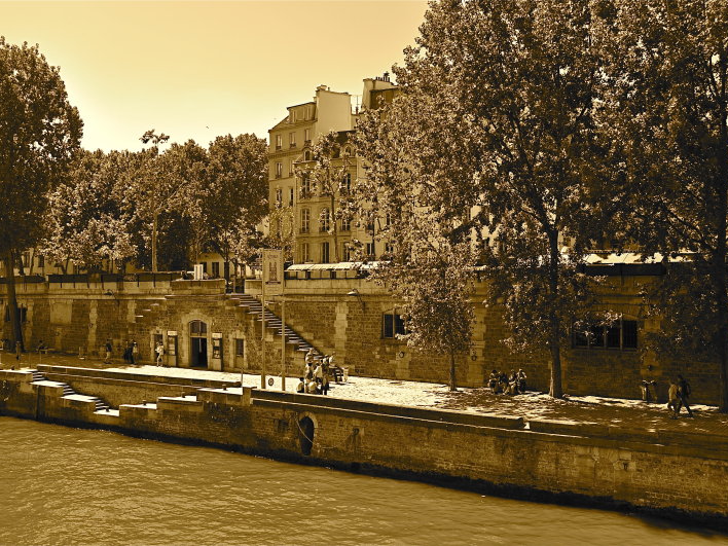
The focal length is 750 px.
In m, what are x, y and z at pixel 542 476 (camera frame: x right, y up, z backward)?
(5.20, -5.94, -21.95)

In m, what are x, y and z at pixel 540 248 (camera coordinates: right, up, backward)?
(6.31, 0.88, -26.92)

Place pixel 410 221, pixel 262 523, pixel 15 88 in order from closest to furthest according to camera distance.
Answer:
pixel 262 523
pixel 410 221
pixel 15 88

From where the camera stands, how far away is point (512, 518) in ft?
67.1

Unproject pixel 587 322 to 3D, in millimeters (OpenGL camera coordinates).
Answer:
(7985, -1762, -26881)

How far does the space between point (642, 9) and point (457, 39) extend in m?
6.30

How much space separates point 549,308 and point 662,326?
3631 mm

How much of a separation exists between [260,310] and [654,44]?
74.7 ft

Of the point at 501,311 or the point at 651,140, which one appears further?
the point at 501,311

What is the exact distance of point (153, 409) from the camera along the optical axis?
31.4 metres

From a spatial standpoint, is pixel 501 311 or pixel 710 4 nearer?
pixel 710 4

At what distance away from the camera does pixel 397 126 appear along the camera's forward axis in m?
36.7

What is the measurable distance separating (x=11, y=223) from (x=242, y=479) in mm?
29550

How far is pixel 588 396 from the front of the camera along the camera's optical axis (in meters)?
29.2

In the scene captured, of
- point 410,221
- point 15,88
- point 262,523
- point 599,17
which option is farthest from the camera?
point 15,88

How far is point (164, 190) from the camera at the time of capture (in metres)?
65.8

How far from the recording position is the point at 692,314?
23434 millimetres

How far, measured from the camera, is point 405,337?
102 ft

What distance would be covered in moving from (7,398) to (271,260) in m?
17.0

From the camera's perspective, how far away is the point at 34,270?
3126 inches

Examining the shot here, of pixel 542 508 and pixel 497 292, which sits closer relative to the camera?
pixel 542 508

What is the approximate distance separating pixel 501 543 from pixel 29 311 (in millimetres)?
43894

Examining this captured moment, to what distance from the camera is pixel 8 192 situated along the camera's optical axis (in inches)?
1828
